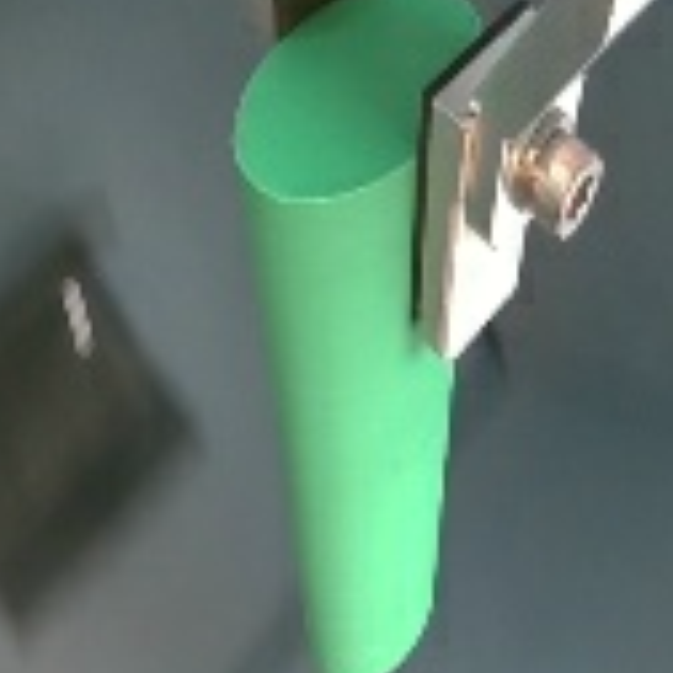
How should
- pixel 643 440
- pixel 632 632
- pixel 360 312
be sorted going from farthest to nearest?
pixel 643 440 > pixel 632 632 > pixel 360 312

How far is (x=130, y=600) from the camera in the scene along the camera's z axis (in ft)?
1.510

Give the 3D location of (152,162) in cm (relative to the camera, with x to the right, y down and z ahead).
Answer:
(-10.2, -7.2, 46.5)

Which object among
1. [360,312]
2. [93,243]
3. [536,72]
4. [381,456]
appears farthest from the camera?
[93,243]

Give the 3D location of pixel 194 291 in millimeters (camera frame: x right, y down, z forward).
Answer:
(-81, -19, 478)

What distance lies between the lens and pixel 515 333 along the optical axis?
572 mm

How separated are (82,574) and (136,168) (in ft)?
0.543

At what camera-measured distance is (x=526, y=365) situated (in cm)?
57.8

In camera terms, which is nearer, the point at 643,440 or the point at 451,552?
the point at 451,552

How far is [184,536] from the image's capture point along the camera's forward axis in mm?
475

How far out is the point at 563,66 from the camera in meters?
0.109

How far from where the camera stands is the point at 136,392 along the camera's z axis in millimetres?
454

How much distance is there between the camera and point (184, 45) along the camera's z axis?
0.473 m

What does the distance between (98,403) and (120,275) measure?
5.4cm

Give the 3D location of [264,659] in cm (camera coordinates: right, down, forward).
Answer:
(-4.4, 14.8, 50.2)

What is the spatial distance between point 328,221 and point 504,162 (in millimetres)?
26

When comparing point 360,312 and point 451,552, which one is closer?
point 360,312

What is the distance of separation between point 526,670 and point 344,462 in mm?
384

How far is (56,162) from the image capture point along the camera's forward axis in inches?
17.29

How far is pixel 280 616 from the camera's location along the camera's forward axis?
508 millimetres

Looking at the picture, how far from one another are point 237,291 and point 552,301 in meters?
0.213

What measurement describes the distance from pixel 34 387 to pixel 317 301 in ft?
1.090

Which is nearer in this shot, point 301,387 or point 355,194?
point 355,194
